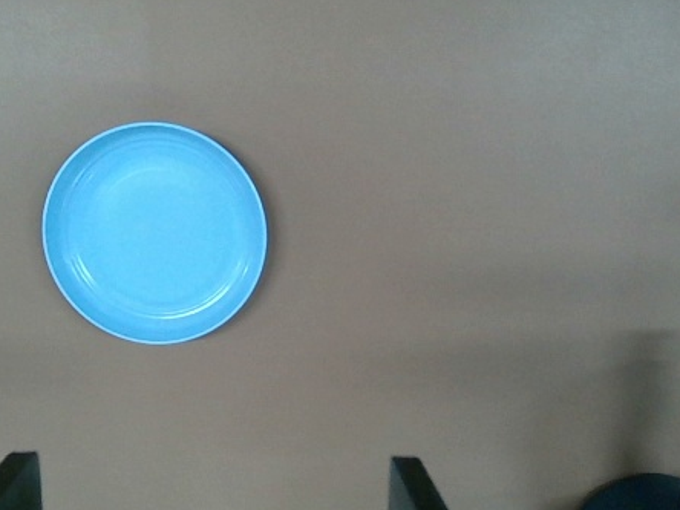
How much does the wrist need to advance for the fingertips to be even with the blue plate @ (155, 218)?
0.388 m along the approach axis.
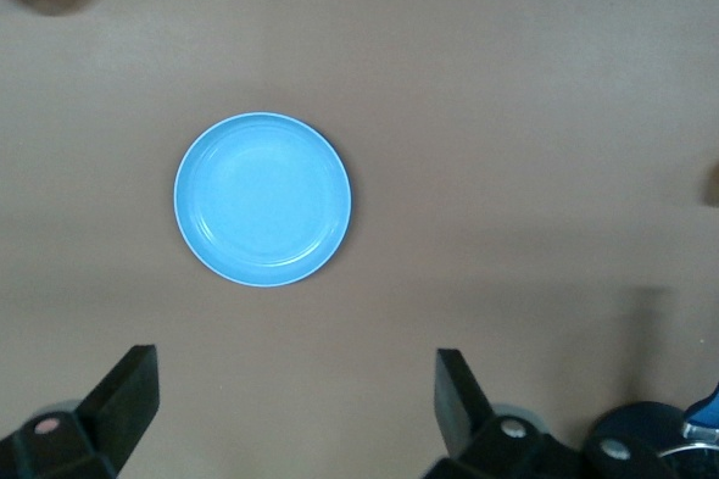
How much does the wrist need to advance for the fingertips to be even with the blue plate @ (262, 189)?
0.391 m along the approach axis.
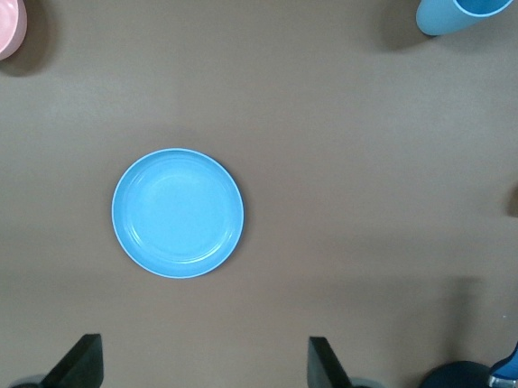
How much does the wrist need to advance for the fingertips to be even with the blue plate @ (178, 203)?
0.389 m along the approach axis.
